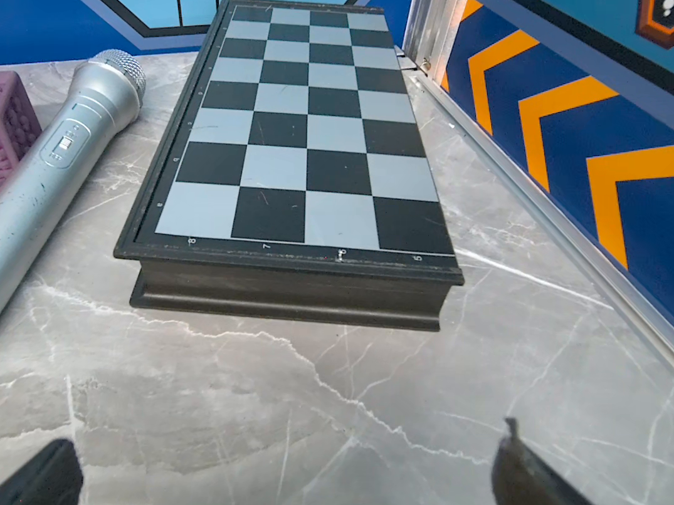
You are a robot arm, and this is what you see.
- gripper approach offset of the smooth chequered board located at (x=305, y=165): 16.6 cm
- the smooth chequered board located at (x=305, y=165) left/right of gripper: right
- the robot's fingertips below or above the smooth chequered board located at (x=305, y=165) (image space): below
